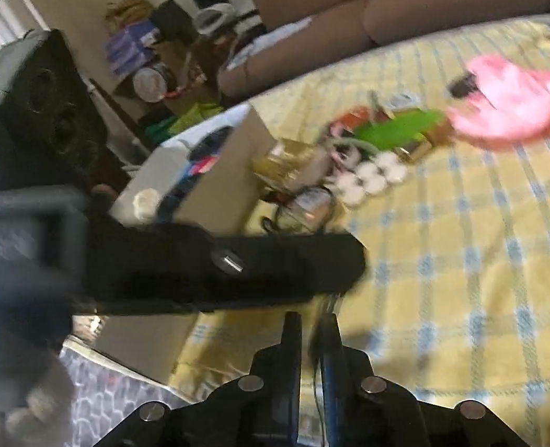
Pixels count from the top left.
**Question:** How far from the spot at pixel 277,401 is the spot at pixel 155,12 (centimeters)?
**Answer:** 206.3 cm

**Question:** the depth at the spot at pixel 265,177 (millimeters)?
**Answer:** 315 mm

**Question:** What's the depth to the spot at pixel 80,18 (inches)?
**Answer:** 58.0 in

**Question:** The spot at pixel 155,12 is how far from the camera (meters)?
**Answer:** 1.510 m

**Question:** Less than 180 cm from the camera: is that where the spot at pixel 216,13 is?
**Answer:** Yes

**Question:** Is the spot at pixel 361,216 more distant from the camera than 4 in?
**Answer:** Yes

